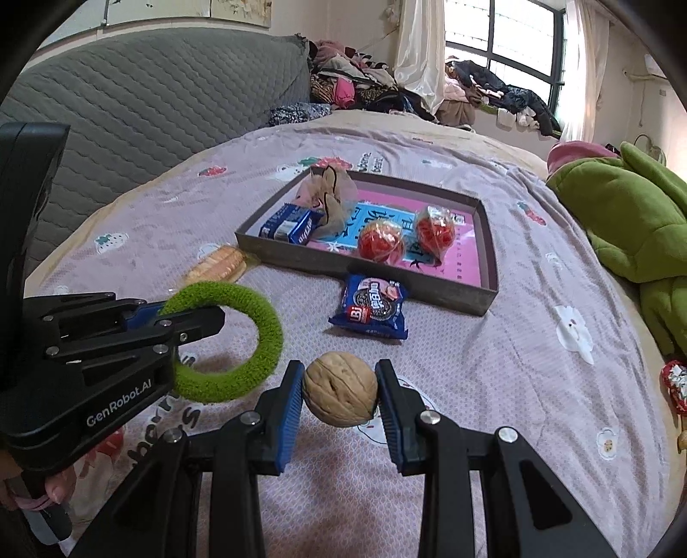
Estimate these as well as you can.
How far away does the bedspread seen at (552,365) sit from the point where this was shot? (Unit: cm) Approx. 19.8 cm.
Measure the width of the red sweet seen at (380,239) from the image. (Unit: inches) Approx. 1.8 in.
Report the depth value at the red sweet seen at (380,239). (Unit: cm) Approx. 24.6 cm.
